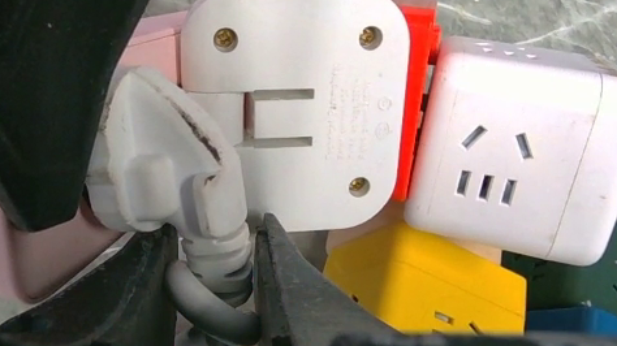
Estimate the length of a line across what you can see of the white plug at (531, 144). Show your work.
Physical span: about 6.1 cm
Edge pixels: (507, 248), (554, 51)
Apparent span = sqrt((554 - 507)^2 + (248 - 51)^2) = 203 px
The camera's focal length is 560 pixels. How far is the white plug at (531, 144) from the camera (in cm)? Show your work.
Depth = focal length * physical span / apparent span = 560 * 6.1 / 203 = 16.8 cm
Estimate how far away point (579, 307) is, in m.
0.216
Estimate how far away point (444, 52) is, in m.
0.162
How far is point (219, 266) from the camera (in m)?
0.116
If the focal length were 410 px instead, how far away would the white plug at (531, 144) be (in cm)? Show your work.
Depth = focal length * physical span / apparent span = 410 * 6.1 / 203 = 12.3 cm
